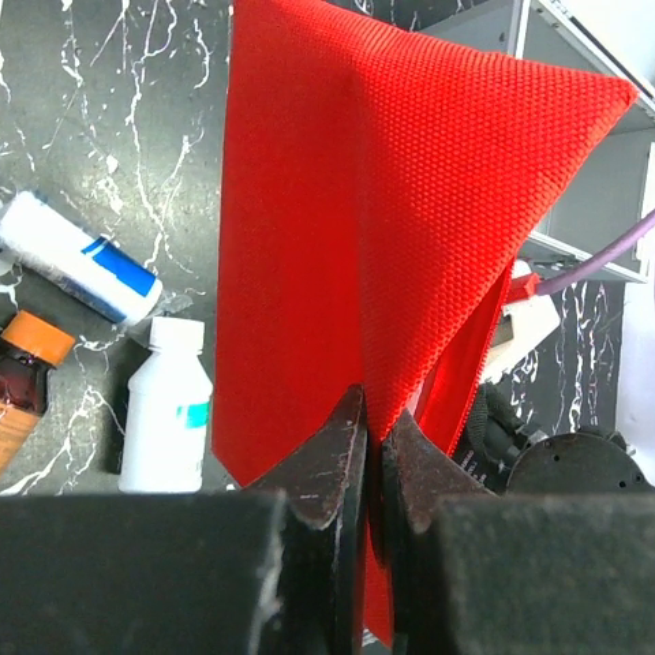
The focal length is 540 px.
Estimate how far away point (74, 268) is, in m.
0.264
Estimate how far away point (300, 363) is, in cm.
15.7
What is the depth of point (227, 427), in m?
0.190
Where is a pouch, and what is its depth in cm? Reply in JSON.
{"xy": [392, 205], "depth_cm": 10.8}
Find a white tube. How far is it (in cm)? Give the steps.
Location: (71, 258)
Edge pixels: (59, 287), (92, 236)
Span in the image = √((92 - 59)² + (287 - 236)²) = 61 px
Real span ≈ 3.1 cm
Distance from the camera = focal length × real span / span in the image = 540 × 3.1 / 61 = 27.4 cm
